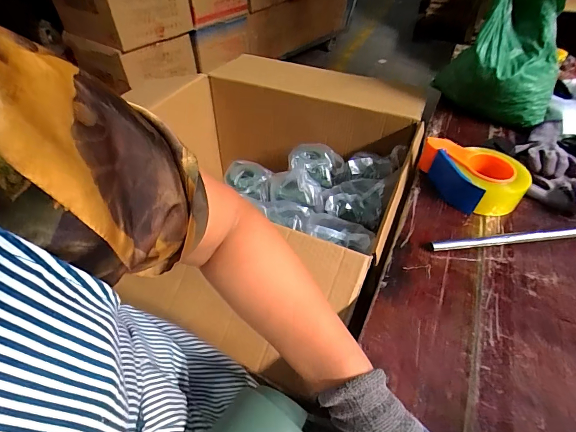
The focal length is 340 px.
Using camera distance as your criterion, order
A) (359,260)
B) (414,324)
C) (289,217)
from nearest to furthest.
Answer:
(414,324), (359,260), (289,217)

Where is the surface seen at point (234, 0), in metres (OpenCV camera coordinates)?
(-0.328, -1.322, 2.095)

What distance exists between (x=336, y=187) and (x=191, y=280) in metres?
0.368

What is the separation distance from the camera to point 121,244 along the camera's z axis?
0.187 metres

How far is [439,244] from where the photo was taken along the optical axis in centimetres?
50.9

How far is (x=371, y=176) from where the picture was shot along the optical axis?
75.7 cm

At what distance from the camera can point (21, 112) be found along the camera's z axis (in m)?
0.134

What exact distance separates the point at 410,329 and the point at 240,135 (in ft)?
2.532

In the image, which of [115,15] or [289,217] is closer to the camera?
[289,217]

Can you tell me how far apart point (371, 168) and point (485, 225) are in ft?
0.887

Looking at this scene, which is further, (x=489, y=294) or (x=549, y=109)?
(x=549, y=109)

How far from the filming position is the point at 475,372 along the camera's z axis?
38.6 cm

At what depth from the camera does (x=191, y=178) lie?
0.803ft

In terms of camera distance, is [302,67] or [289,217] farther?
[302,67]

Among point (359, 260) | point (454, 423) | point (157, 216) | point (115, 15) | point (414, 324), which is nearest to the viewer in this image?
point (157, 216)

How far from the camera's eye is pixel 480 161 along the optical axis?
1.951ft

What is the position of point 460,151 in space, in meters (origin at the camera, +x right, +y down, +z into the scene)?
(0.305, -0.114, 0.604)

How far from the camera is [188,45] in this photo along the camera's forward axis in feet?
6.860

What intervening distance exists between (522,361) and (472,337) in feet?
0.182

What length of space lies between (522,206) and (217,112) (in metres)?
0.783

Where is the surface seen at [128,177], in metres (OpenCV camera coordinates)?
(-0.091, -0.022, 0.194)

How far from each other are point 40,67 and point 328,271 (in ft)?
1.330

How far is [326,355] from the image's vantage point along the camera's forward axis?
281 mm
